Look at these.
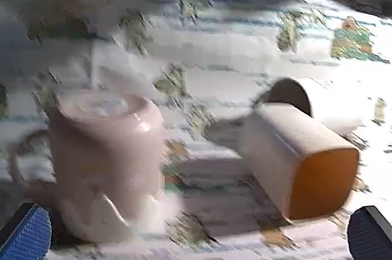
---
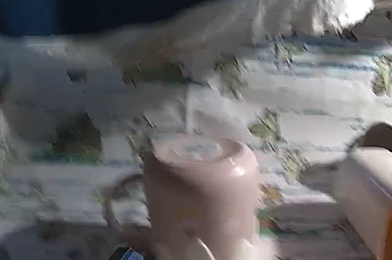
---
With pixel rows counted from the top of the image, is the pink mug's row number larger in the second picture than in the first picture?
yes
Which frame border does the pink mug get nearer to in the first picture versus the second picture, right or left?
left
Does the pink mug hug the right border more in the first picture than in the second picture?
no
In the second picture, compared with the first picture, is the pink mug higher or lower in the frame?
lower
